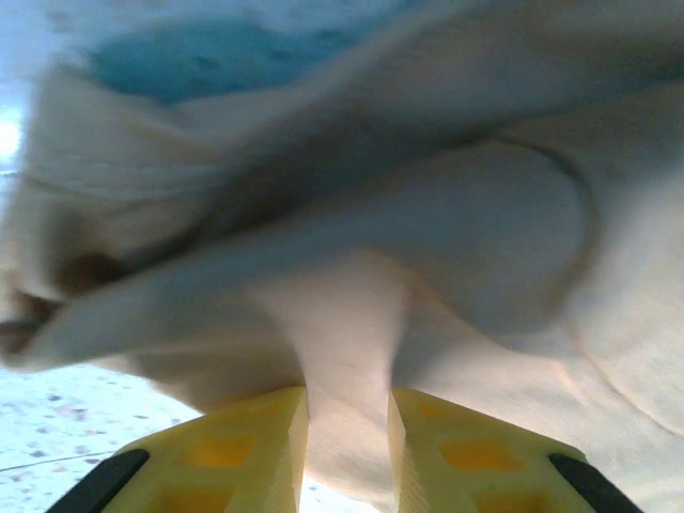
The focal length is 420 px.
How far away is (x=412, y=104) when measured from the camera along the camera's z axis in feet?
0.223

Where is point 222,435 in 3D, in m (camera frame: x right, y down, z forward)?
(-0.020, 0.030, 0.070)

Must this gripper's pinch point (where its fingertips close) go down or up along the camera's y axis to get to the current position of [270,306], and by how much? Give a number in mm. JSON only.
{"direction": "up", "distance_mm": 25}

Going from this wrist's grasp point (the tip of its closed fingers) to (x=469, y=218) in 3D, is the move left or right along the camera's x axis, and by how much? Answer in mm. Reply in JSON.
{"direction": "right", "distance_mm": 21}

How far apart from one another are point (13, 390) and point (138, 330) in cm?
3.6

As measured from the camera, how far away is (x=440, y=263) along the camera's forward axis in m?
0.077

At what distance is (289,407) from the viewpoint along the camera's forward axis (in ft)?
0.256

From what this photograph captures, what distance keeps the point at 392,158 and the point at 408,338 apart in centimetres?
3.8

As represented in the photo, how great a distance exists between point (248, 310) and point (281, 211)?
0.064 feet

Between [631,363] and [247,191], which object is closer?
[247,191]

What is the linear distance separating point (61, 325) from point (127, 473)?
3.0 centimetres

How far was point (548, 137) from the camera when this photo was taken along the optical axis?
0.073 metres

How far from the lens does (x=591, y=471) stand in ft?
0.192

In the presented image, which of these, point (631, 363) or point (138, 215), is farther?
point (631, 363)

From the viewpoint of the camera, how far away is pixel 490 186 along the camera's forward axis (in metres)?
0.073

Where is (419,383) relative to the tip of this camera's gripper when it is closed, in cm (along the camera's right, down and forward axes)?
(1.7, -0.5, 0.3)

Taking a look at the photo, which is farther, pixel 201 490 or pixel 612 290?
pixel 612 290

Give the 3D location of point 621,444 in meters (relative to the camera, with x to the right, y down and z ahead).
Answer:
(0.082, 0.055, 0.121)

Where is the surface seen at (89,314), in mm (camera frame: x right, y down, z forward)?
(-44, 10, 72)

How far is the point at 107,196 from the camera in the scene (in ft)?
0.215

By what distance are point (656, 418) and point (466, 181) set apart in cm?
10.1

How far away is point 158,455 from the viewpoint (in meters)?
0.063

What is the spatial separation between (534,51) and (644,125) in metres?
0.025

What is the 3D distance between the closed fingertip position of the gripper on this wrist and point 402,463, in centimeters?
2.2

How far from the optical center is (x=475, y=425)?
0.072 metres
